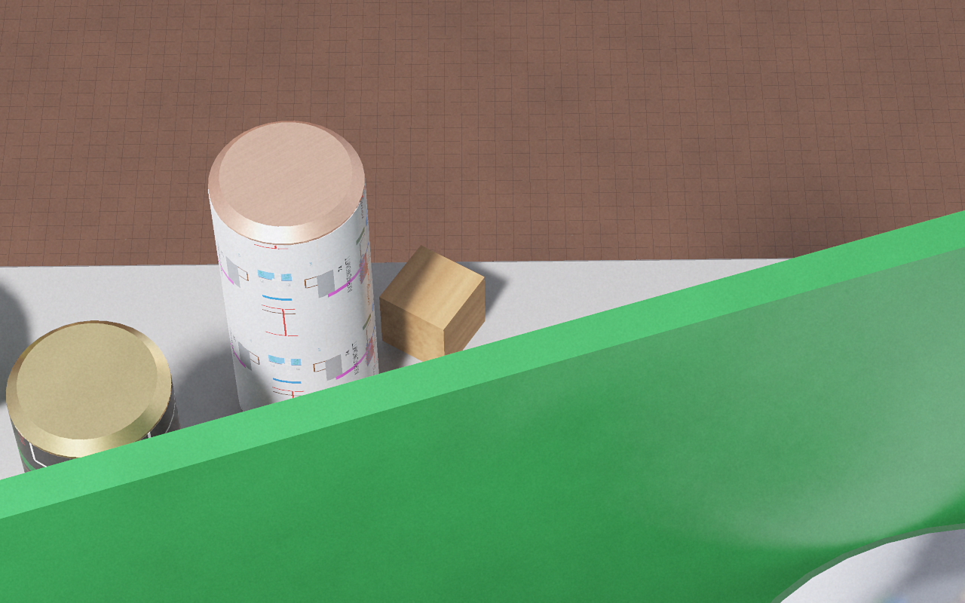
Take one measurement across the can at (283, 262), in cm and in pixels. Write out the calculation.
True size: about 5.2 cm
Endpoints: (220, 272), (370, 250)
Size in pixels = sqrt((370 - 220)^2 + (272 - 250)^2) = 152 px
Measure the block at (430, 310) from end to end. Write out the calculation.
True size: about 3.9 cm
Endpoints: (408, 353), (455, 263)
Size in pixels = sqrt((455 - 408)^2 + (353 - 263)^2) = 102 px
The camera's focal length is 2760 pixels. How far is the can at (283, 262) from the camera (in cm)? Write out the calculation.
Distance = focal length * true size / size in pixels = 2760 * 5.2 / 152 = 94.4 cm
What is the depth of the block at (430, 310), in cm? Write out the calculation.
Distance = focal length * true size / size in pixels = 2760 * 3.9 / 102 = 105.5 cm
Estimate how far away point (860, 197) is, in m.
2.15
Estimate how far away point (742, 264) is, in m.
1.07
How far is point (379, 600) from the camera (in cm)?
85.4
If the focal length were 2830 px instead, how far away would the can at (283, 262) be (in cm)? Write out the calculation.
Distance = focal length * true size / size in pixels = 2830 * 5.2 / 152 = 96.8 cm
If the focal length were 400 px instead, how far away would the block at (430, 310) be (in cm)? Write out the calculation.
Distance = focal length * true size / size in pixels = 400 * 3.9 / 102 = 15.3 cm
